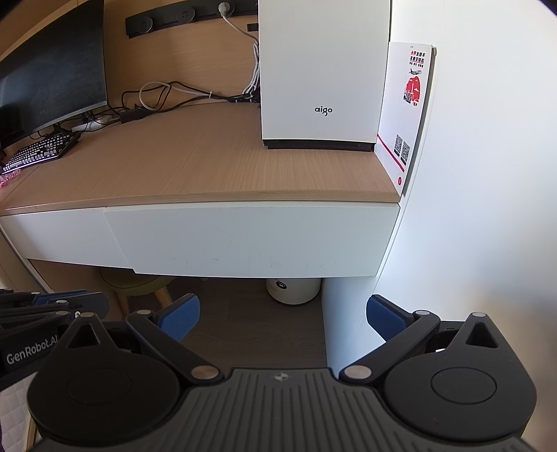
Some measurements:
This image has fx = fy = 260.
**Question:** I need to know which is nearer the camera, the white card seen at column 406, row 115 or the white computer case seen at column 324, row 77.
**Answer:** The white card

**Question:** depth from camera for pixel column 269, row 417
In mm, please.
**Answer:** About 44 mm

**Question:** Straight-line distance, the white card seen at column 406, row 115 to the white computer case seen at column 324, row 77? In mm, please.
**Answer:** About 140 mm

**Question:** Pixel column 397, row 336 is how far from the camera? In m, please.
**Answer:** About 0.074 m

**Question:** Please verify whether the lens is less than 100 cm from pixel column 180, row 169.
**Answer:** Yes

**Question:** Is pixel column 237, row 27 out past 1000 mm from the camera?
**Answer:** No

